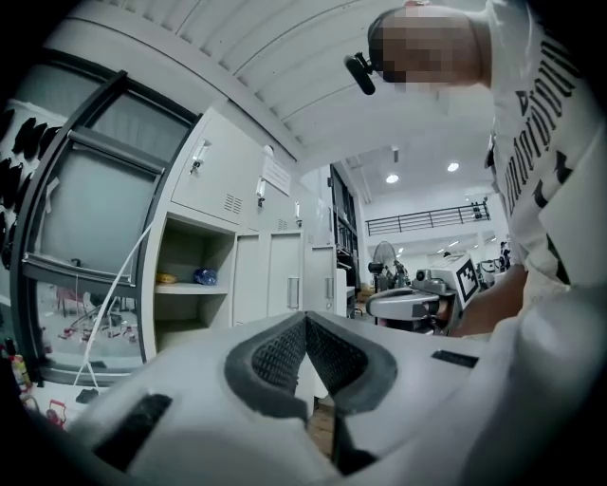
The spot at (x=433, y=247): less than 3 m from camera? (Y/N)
N
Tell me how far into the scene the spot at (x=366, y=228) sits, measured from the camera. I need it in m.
6.107 m.
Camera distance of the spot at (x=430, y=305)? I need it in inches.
It's 5.6 in away.
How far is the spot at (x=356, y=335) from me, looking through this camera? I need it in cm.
6.7 cm or so.
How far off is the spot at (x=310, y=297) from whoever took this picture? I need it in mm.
It's 644 mm away.
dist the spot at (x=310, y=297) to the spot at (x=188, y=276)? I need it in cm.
About 63.7 cm apart.
